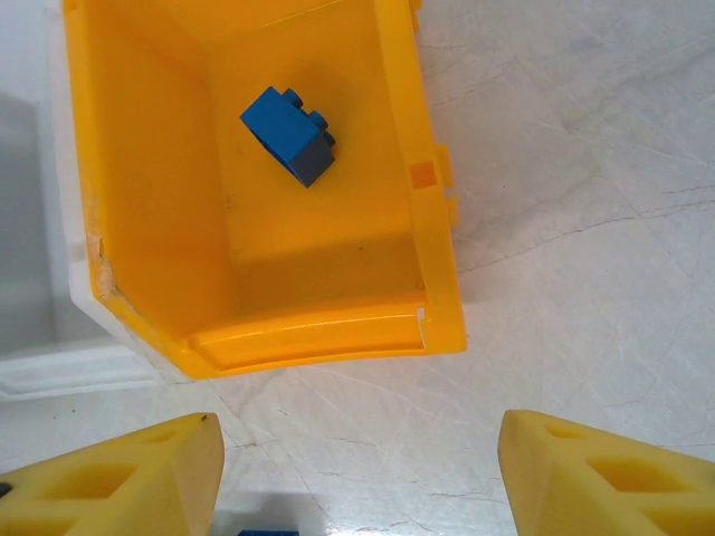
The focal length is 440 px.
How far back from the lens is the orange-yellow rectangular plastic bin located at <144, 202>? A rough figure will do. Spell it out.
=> Sixteen centimetres
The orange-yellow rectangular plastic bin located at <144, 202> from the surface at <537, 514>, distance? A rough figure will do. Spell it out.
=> Sixteen centimetres
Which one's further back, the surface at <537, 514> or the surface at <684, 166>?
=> The surface at <684, 166>
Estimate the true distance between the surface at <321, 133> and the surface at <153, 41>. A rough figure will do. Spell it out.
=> Eight centimetres
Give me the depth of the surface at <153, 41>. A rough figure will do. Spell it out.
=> Eighteen centimetres
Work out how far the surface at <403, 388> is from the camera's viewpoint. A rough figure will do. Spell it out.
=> Twenty centimetres
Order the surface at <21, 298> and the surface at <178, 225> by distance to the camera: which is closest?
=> The surface at <178, 225>
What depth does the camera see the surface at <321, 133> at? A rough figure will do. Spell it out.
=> Eighteen centimetres
